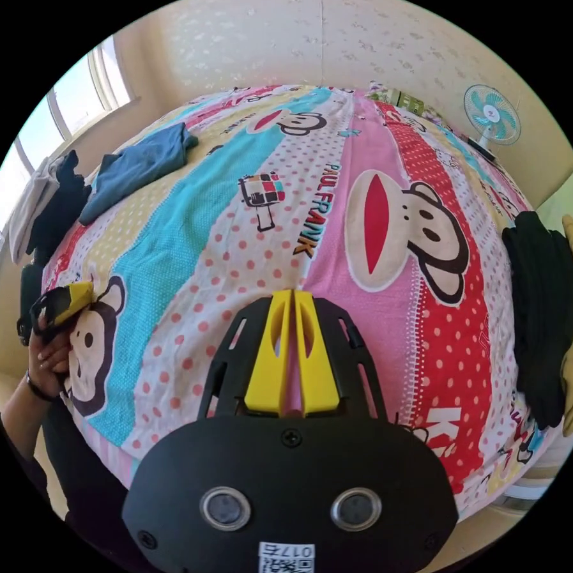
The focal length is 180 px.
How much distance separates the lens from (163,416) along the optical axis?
0.296 ft

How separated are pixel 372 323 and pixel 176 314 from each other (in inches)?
6.07

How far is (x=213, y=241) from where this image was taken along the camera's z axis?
0.163 m

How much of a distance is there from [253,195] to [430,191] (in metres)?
0.254

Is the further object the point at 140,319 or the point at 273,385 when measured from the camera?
the point at 140,319

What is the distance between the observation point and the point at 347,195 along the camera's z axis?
19.3 centimetres

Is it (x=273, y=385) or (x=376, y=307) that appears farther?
(x=376, y=307)

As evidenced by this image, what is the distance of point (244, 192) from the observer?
0.193 metres

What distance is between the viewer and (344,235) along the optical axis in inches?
6.53

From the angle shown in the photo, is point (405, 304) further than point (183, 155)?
No

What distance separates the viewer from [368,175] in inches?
8.33

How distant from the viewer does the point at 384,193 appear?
0.192 meters

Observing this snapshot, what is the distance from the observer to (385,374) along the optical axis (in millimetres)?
102

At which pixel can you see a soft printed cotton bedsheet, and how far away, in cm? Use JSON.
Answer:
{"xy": [381, 345], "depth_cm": 11.3}

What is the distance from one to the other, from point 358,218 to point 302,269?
8.9 cm

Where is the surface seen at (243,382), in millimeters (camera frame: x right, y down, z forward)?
(-17, 38, 64)

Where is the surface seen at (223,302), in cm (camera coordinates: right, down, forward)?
(-4.8, 1.2, 13.3)

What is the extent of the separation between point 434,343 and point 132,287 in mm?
276
